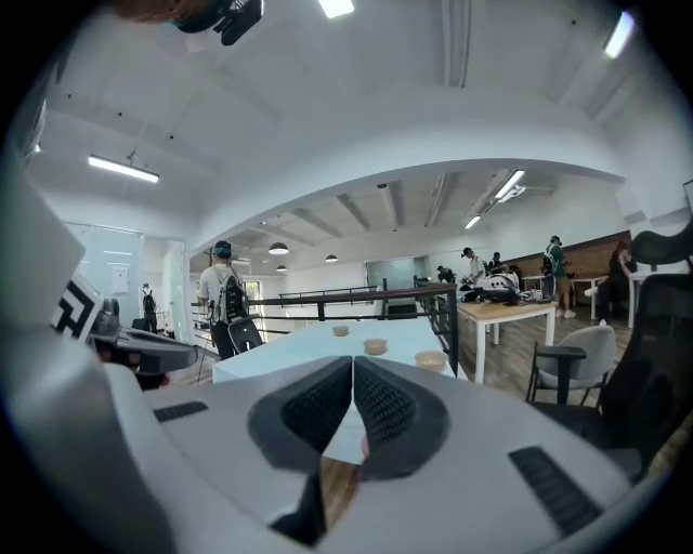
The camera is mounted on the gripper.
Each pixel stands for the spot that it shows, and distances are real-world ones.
The distance from the spot at pixel (313, 174) to the spot at pixel (501, 280) is 8 feet.
The camera sees the spot at pixel (430, 163) at a depth of 4 feet.
The camera is separated from the spot at pixel (238, 311) by 5 feet.
Measured from the camera, the spot at pixel (279, 145) is 6 feet away.
Comparing the spot at pixel (501, 280) and the spot at pixel (313, 174), the more distant object is the spot at pixel (313, 174).
